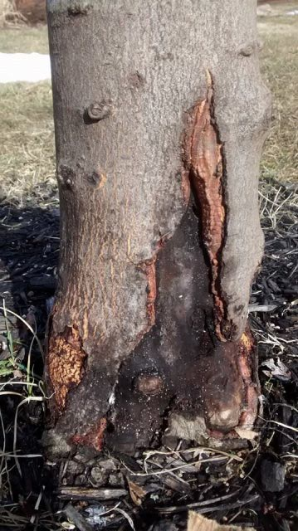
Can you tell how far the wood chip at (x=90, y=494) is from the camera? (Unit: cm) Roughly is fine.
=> 85 centimetres
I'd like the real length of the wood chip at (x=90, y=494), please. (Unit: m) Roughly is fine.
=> 0.07 metres
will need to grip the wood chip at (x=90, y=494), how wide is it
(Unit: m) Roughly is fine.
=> 0.01 metres
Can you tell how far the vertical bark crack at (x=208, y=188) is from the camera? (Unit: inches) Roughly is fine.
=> 32 inches
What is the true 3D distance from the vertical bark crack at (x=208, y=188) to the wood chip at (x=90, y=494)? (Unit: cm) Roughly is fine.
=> 32 centimetres
